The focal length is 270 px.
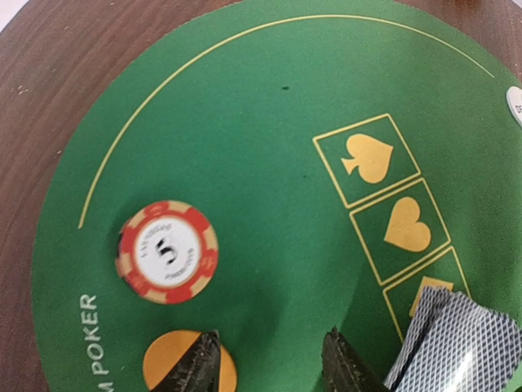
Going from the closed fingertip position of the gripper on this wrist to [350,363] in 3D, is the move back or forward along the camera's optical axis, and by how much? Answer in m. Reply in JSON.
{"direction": "back", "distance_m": 0.025}

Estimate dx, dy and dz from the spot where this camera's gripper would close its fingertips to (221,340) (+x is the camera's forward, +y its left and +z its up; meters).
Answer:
(0.030, 0.024, -0.015)

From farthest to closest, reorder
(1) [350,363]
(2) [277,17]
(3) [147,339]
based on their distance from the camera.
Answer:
1. (2) [277,17]
2. (3) [147,339]
3. (1) [350,363]

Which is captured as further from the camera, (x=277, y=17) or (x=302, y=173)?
(x=277, y=17)

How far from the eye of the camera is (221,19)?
0.547ft

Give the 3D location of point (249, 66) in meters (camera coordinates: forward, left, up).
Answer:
(0.158, 0.012, 0.086)

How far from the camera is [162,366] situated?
0.377ft

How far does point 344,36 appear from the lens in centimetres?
16.8

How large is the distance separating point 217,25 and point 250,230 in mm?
147

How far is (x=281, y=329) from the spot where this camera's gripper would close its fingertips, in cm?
3.4

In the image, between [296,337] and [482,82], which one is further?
[482,82]

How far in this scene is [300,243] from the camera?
0.14m

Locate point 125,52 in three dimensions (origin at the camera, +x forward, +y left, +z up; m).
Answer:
(0.161, 0.105, 0.110)

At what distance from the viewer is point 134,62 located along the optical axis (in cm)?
15.6

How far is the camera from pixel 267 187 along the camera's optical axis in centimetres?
14.1

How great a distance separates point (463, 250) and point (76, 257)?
0.751 ft

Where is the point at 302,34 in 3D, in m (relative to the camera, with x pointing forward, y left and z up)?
(0.166, -0.024, 0.118)

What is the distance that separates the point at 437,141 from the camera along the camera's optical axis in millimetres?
153

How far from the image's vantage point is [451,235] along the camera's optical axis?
0.14m

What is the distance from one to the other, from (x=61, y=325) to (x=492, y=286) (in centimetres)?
26.9

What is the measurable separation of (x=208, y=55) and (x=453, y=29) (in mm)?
227

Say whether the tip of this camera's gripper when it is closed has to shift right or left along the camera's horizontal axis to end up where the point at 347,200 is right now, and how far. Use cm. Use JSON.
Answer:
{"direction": "right", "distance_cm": 4.1}

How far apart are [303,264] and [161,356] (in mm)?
87

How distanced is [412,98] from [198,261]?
0.17 meters

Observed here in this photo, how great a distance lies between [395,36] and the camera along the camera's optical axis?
17.2cm

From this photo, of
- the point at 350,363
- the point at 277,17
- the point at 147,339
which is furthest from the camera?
the point at 277,17

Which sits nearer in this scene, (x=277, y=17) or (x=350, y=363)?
(x=350, y=363)
